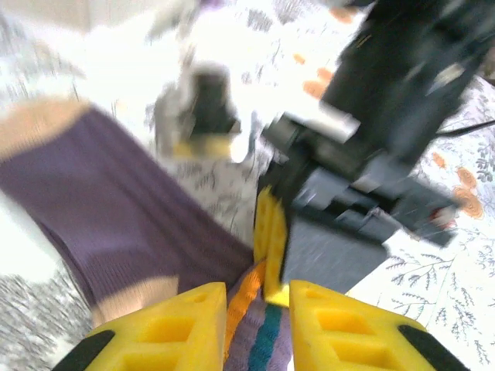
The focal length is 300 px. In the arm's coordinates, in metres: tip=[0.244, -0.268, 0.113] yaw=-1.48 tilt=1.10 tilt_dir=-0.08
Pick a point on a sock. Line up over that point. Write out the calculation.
Sock: pixel (138, 243)
Going straight down, the gripper lands at: (201, 341)
Error right in the picture ≈ -0.044 m
Error up in the picture ≈ 0.048 m
Picture right, in the arm's axes = (cos(yaw), sin(yaw)) = (cos(-1.48), sin(-1.48)) = (0.091, -0.996)
Picture up, in the arm's axes = (-sin(yaw), cos(yaw)) = (0.996, 0.091)
Move = error right × picture right + error up × picture up = -0.044 × (0.091, -0.996) + 0.048 × (0.996, 0.091) = (0.044, 0.048) m
Goal = tip + move = (0.244, -0.268) + (0.044, 0.048) = (0.288, -0.220) m
Distance to move = √(0.044² + 0.048²) = 0.065 m
Lined up before moving (within 0.02 m)? 0.065 ≥ 0.02, so no
